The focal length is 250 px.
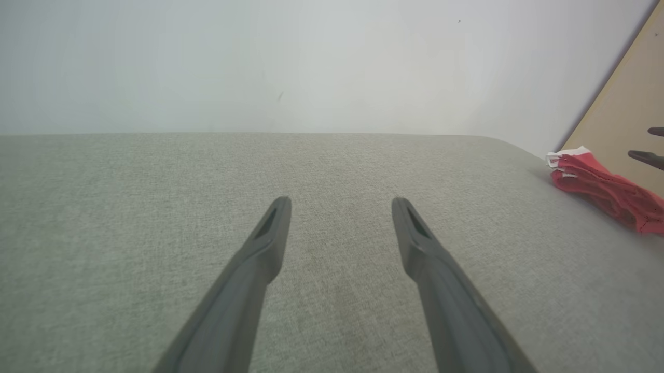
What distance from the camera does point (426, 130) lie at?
0.671 meters

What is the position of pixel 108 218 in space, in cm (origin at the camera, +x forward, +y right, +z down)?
(14.1, -12.8, 1.3)

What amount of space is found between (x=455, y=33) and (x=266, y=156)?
0.561m

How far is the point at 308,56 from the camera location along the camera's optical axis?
44.5 centimetres

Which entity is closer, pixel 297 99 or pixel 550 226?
pixel 550 226

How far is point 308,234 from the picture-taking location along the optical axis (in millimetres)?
165

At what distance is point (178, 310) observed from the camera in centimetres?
11.0

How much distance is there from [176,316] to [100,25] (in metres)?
0.414

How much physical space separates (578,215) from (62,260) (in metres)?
0.470

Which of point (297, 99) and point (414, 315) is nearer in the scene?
point (414, 315)

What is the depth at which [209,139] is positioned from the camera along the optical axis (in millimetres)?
260

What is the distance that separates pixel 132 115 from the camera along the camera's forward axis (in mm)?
379

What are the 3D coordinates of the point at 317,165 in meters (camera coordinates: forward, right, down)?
(0.250, -0.013, -0.032)

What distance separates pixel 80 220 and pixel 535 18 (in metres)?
0.953

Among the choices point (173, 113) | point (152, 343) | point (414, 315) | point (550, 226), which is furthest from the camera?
point (173, 113)

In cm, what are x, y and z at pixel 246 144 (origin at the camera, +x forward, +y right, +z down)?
(26.8, -8.9, -5.6)

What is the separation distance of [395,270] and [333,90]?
1.415ft

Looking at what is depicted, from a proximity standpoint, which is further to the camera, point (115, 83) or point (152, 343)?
point (115, 83)

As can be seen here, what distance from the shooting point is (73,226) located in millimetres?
132

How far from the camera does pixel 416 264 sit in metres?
0.083

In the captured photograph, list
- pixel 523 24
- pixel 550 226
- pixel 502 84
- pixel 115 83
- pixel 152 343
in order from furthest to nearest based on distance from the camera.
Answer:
pixel 502 84 → pixel 523 24 → pixel 115 83 → pixel 550 226 → pixel 152 343

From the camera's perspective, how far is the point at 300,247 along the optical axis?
0.155 m

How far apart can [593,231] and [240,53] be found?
534 millimetres
